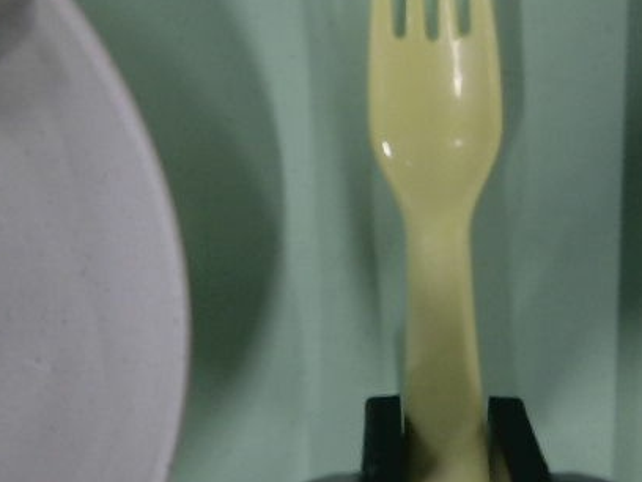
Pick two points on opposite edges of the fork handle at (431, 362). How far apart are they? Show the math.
Physical size ≈ 1.4 cm
Opposite edges: (406, 364), (476, 360)
Size in pixels = sqrt((476 - 406)^2 + (364 - 360)^2) = 70 px
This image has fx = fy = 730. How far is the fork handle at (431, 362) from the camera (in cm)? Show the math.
Depth = focal length * physical size / size in pixels = 730 * 1.4 / 70 = 14.6 cm
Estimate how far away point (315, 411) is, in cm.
16.4
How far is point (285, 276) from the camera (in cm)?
15.7
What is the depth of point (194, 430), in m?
0.16
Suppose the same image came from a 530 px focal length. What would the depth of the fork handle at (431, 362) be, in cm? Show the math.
Depth = focal length * physical size / size in pixels = 530 * 1.4 / 70 = 10.6 cm
